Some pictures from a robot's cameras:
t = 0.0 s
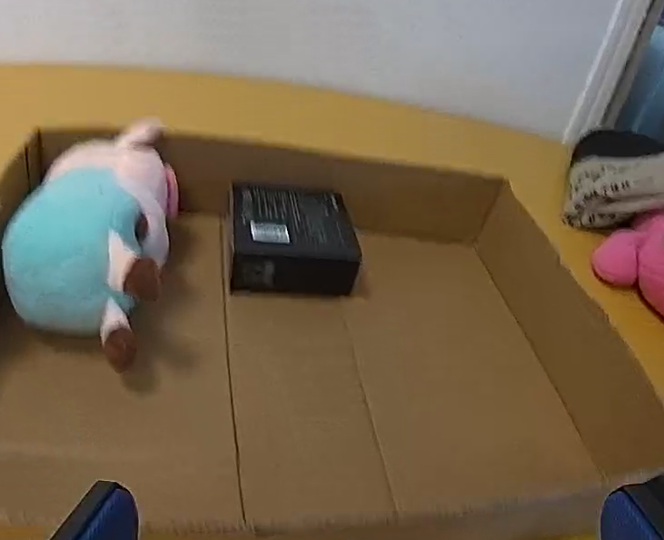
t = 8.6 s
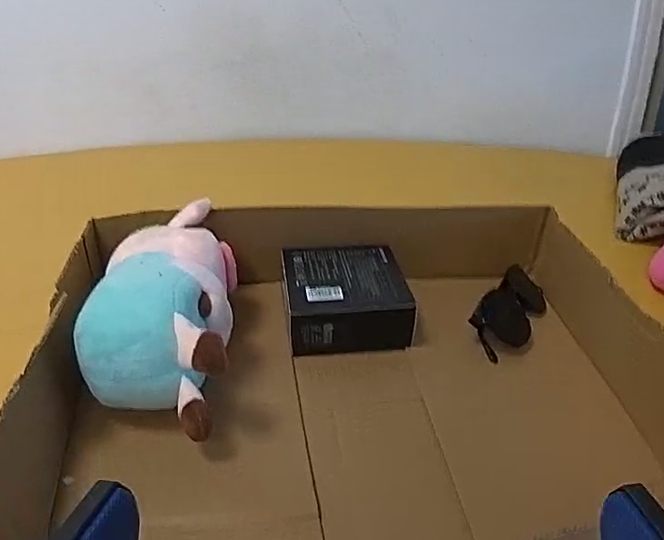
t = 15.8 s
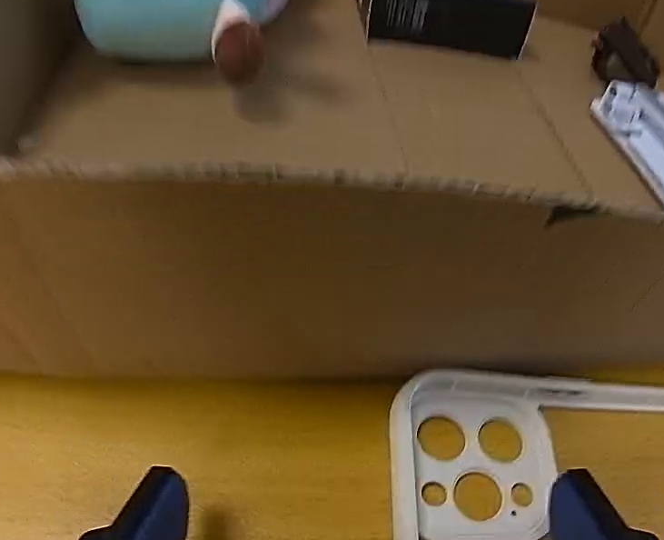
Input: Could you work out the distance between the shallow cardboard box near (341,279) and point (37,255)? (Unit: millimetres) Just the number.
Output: 60
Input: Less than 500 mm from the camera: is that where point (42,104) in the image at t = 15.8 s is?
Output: yes
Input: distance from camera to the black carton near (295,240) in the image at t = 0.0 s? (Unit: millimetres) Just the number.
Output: 417
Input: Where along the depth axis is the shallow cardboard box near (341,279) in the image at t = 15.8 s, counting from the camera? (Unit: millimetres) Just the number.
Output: 111
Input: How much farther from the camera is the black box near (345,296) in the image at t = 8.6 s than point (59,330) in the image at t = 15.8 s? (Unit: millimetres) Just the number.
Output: 313
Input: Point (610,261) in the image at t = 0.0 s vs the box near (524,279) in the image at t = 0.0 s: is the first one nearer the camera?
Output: no
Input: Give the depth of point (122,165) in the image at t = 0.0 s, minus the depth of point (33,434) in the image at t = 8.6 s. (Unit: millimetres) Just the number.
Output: 70
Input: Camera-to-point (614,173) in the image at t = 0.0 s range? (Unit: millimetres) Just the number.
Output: 692
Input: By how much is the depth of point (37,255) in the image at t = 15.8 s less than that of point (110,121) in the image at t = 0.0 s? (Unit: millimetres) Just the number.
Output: 554
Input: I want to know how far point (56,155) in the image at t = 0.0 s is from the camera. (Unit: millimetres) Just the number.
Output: 419
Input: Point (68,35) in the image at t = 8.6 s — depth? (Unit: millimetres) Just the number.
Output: 803
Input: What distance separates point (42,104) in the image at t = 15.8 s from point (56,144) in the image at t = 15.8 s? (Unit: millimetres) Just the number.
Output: 38
